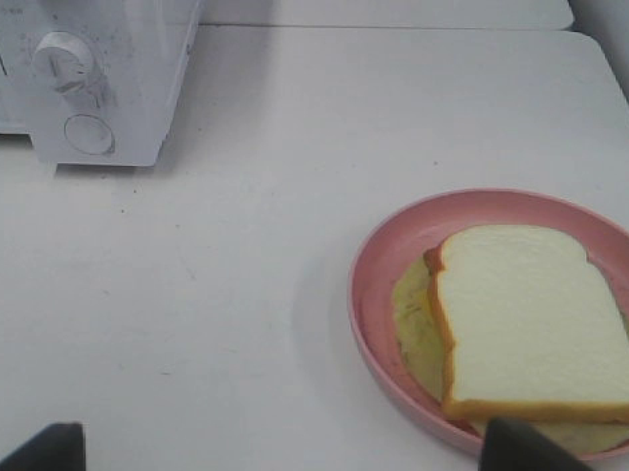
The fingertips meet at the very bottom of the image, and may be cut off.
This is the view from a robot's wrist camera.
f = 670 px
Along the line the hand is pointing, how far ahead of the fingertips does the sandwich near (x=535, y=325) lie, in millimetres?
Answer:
About 238 millimetres
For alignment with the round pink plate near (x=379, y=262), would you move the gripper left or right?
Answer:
Right
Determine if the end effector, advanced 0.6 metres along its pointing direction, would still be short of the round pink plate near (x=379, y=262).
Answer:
No
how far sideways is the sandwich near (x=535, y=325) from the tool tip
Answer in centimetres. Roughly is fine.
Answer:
Right 15 centimetres
